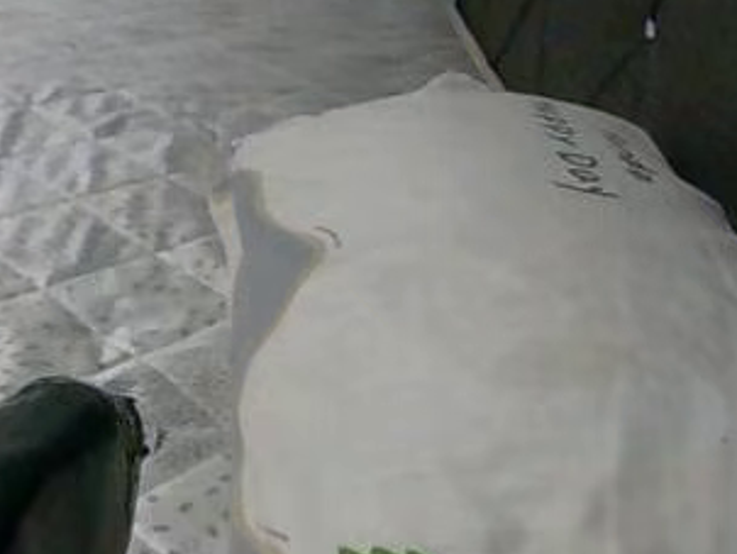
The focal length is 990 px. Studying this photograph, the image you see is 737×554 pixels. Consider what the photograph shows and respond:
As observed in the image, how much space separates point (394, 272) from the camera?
0.458 metres

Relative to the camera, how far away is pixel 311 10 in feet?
4.219

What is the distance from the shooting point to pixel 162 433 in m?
0.568

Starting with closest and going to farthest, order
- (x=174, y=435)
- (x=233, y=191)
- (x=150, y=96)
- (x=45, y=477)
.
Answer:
(x=45, y=477) → (x=174, y=435) → (x=233, y=191) → (x=150, y=96)

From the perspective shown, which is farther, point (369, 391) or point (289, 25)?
point (289, 25)

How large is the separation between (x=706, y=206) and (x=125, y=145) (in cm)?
52.0

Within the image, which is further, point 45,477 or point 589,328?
point 589,328

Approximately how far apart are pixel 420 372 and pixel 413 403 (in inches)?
0.66

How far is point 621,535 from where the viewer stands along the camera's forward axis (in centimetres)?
32.2

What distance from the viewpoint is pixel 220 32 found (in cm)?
117.0

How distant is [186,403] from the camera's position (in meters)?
0.592

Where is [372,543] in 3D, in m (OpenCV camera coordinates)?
(0.001, 0.093, 0.340)

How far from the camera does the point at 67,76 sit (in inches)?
39.02

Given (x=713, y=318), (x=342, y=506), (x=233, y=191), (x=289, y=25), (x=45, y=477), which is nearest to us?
(x=45, y=477)

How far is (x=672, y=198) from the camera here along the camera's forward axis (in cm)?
52.8

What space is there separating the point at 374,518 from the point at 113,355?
0.319 m

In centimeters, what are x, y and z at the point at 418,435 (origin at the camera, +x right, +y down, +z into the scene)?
(1.9, 6.0, 37.3)

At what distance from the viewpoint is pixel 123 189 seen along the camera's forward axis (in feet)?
2.652

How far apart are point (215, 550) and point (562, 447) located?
8.70 inches

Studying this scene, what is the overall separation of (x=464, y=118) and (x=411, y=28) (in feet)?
2.356

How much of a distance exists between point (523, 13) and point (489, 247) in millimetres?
698

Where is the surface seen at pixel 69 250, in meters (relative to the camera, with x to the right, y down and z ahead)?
(-0.213, -0.018, 0.720)

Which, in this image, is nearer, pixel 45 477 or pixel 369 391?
pixel 45 477
